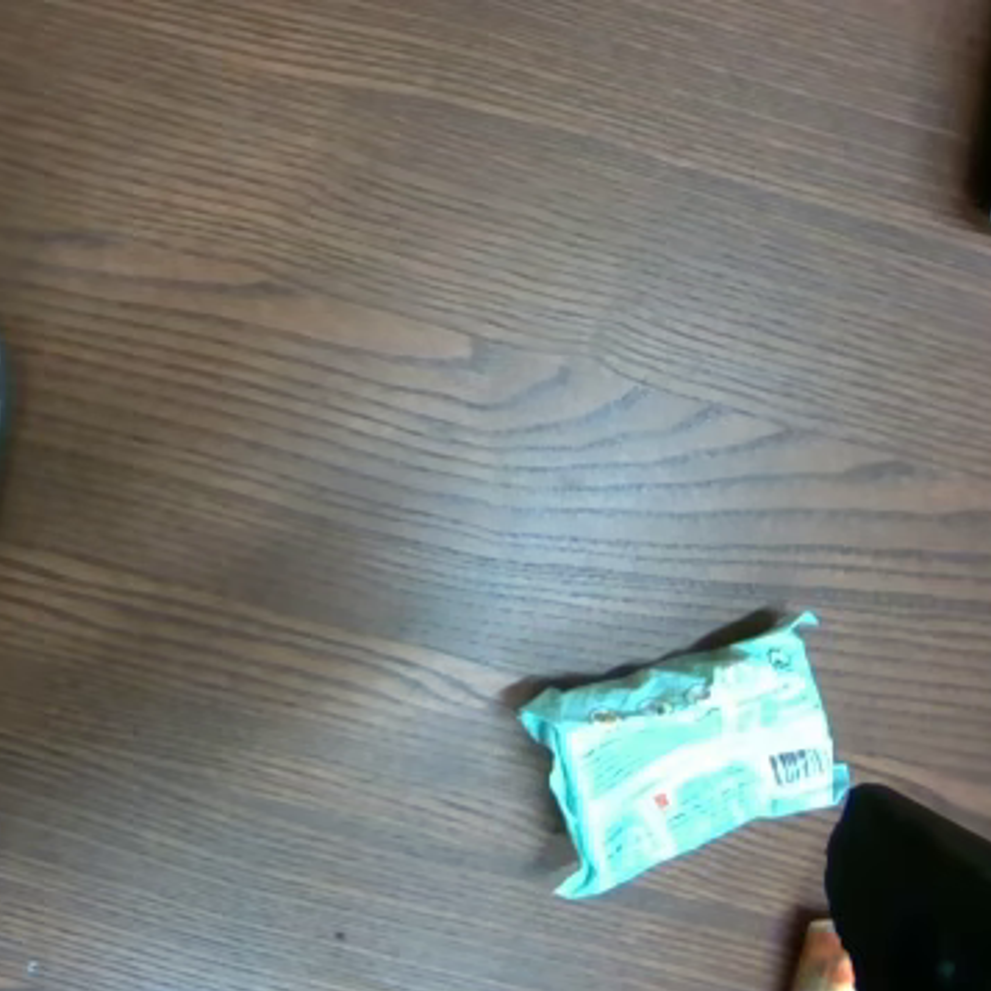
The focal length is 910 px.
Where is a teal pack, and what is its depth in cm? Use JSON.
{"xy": [687, 745], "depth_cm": 33.4}
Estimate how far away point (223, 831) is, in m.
0.35
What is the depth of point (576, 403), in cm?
35.6
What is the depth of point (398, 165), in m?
0.35
